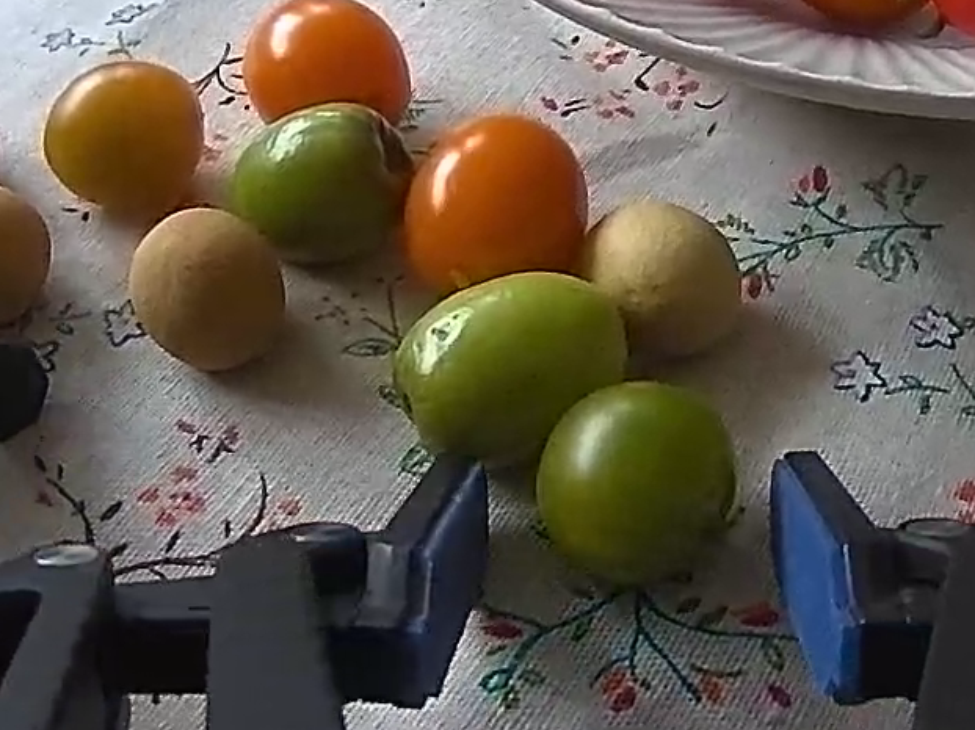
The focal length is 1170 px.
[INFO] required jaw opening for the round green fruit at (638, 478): 3 centimeters
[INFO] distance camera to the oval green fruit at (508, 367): 16 centimeters
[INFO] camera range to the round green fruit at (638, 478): 15 centimeters
